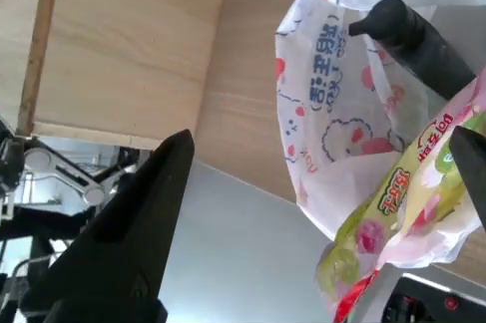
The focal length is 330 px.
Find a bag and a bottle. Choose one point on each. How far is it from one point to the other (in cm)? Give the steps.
Bag: pixel (309, 88), depth ~ 40.0 cm
Bottle: pixel (420, 47), depth ~ 25.1 cm
Offset across the image ~ 7.7 cm
Depth offset = 40.0 - 25.1 = 14.9 cm
Distance = sqrt(offset across the image**2 + depth offset**2) = sqrt(7.7**2 + 14.9**2) = 16.8 cm
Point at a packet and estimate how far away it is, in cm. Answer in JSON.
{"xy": [415, 186], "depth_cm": 19.6}
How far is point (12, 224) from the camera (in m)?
1.90
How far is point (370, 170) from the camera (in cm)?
33.0
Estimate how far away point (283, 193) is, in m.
0.45
